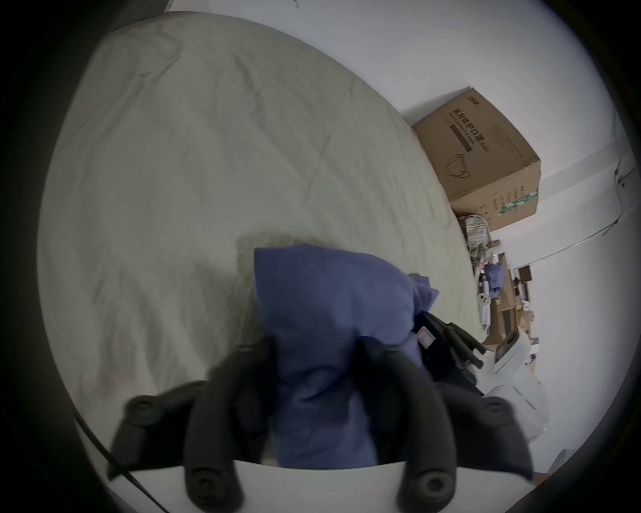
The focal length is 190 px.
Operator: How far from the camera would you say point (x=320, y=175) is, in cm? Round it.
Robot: Around 18 centimetres.
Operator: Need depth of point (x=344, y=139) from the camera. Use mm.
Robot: Maybe 236 millimetres.
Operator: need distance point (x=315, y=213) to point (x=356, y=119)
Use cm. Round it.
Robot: Roughly 28 centimetres.
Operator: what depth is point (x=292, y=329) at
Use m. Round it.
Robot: Its depth is about 0.10 metres.
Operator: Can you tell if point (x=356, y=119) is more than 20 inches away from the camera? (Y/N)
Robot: N
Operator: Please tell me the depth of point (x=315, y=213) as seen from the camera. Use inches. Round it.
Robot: 6 inches or so.
